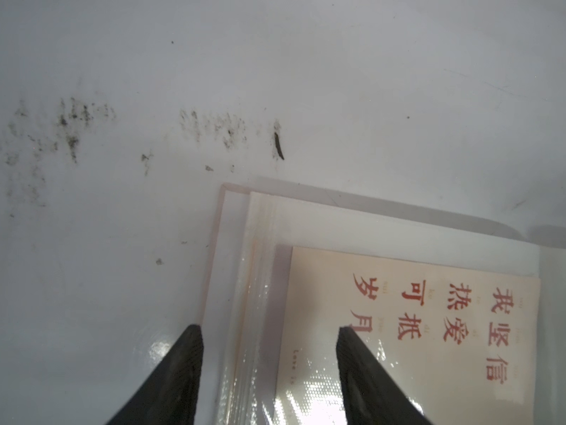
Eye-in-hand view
**What depth does the camera see the surface at (392, 34) at?
1: 146 mm 2: 70 mm 3: 33 mm 4: 16 mm**
1

**Guess how far the surface at (209, 177) is from the lens.
1: 119 mm 2: 77 mm**
1

**Give the 3D distance separating the surface at (392, 34) and the surface at (422, 126).
1: 103 mm 2: 56 mm**
2

